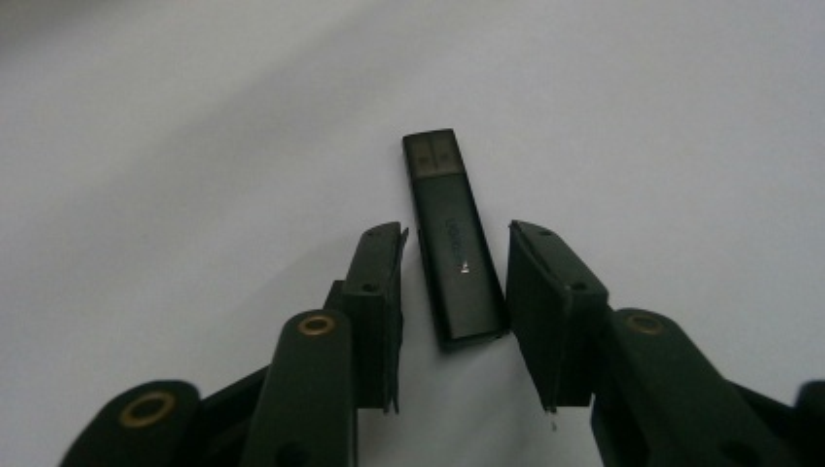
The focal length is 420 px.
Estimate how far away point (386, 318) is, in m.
0.071
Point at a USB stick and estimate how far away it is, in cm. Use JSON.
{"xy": [452, 238], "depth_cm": 11.2}
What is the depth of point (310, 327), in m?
0.067
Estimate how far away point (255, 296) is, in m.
0.112
